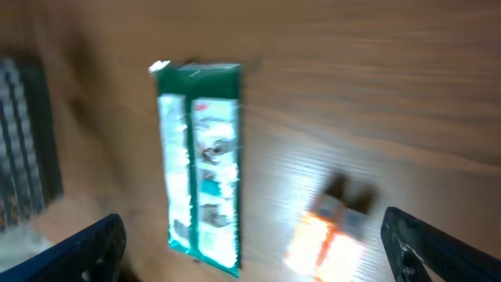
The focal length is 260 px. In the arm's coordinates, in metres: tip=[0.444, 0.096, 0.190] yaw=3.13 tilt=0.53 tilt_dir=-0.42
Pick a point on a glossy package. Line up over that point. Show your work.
Glossy package: at (199, 87)
Going straight down, the gripper lands at: (339, 136)
Offset right in the picture ≈ -0.181 m
Offset up in the picture ≈ 0.047 m
Picture right, in the arm's axes = (cos(yaw), sin(yaw)) = (cos(3.13), sin(3.13)) = (-1.000, 0.012)
Picture up, in the arm's axes = (-sin(yaw), cos(yaw)) = (-0.012, -1.000)
Move = offset right × picture right + offset up × picture up = -0.181 × (-1.000, 0.012) + 0.047 × (-0.012, -1.000) = (0.180, -0.049) m
Goal = tip + move = (0.444, 0.096) + (0.180, -0.049) = (0.624, 0.047) m
Length of the move = √(0.180² + (-0.049)²) = 0.187 m
Lined up to begin with (within 0.02 m)? 0.187 ≥ 0.02, so no
